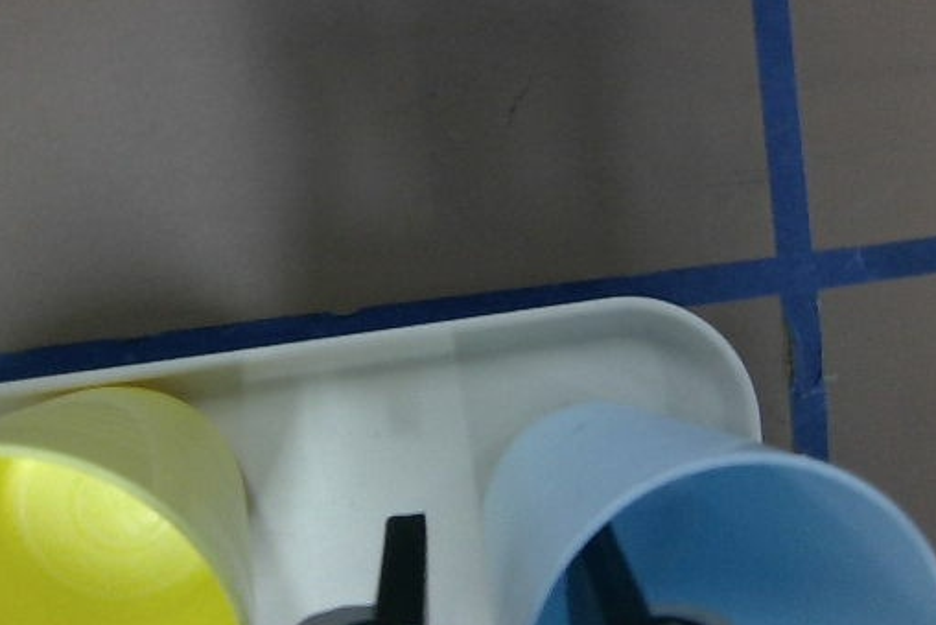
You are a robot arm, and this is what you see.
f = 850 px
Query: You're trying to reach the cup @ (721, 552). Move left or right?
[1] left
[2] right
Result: 2
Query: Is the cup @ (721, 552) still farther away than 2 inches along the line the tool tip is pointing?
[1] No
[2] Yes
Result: 1
